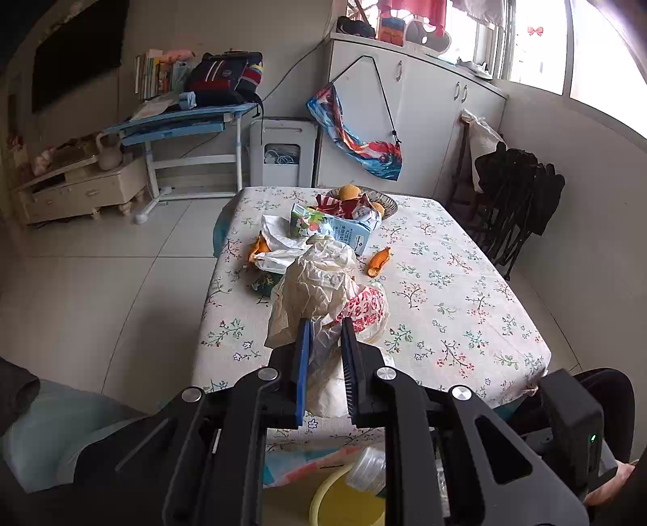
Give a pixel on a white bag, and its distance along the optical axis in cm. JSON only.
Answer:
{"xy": [279, 247], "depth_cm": 35.3}

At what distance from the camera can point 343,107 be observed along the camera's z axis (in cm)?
112.0

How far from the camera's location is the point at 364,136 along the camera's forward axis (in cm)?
123.7

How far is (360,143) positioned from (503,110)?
3.621ft

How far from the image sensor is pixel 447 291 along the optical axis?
35.0 centimetres

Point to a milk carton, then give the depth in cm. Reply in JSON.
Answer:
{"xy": [335, 228], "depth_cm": 37.3}

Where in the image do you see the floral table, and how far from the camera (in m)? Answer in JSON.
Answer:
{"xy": [445, 303], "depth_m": 0.328}

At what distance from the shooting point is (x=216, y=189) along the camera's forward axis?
1.447m

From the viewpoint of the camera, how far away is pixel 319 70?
1140 millimetres

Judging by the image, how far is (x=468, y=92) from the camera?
1054mm

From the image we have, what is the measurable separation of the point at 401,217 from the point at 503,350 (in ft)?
1.137

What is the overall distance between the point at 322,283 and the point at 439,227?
0.465m

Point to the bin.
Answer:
[343, 505]

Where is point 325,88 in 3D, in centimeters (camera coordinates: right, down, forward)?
(2.1, -87.5, 102.8)

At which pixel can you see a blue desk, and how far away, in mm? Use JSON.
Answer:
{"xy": [182, 121], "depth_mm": 876}

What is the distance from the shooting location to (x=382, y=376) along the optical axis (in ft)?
0.240

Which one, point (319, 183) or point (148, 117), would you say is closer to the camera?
point (148, 117)

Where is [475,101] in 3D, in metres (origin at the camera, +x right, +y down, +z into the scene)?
(0.965, -1.009, 1.092)

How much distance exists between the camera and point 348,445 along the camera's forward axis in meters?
0.203

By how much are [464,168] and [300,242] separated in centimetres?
150.9

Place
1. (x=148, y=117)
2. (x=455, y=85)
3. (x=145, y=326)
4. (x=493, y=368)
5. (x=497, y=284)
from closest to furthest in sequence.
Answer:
1. (x=493, y=368)
2. (x=497, y=284)
3. (x=145, y=326)
4. (x=148, y=117)
5. (x=455, y=85)

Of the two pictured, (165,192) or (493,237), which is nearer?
(493,237)

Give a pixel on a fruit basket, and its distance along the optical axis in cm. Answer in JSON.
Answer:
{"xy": [364, 198], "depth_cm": 43.2}
